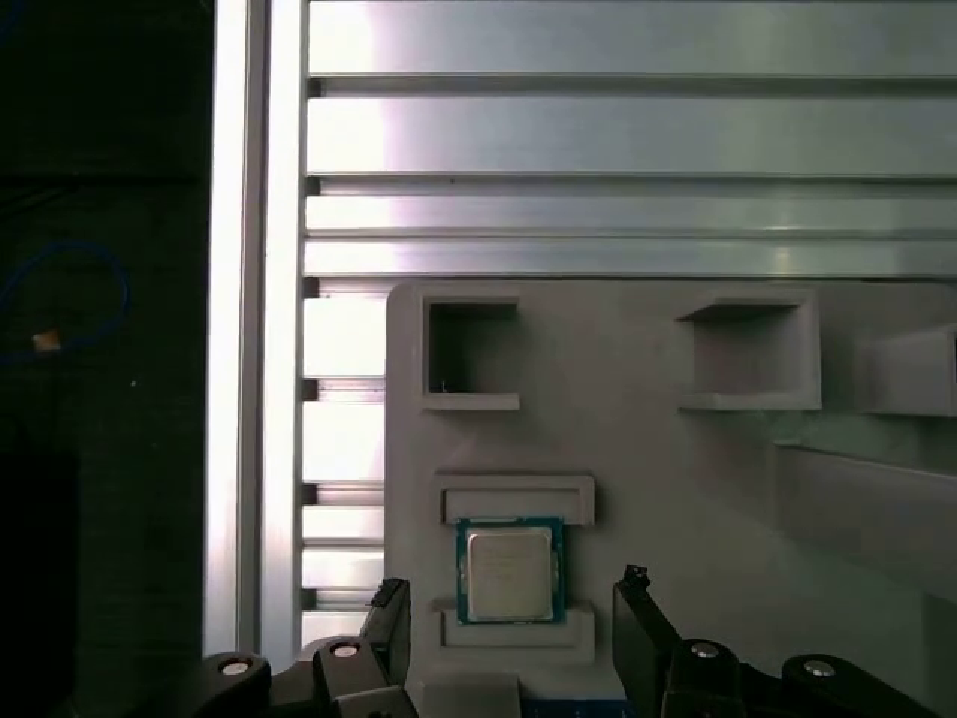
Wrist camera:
The span of the small silvery square cpu from edge to edge is 3.7 cm.
The distance between the lens and the small silvery square cpu is 20.5 cm.
